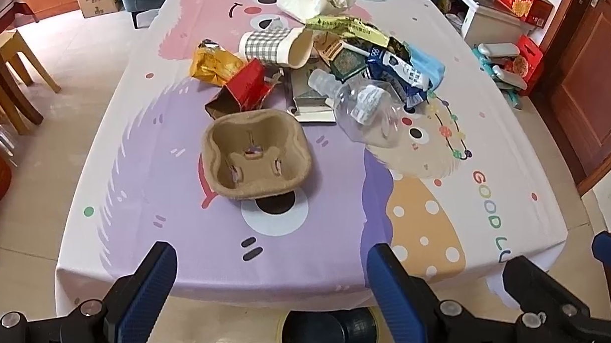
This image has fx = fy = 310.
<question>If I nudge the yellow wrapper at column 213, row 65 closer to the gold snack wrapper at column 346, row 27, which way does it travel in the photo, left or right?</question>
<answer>right</answer>
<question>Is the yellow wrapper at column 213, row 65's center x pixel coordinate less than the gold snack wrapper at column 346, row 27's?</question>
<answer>yes</answer>
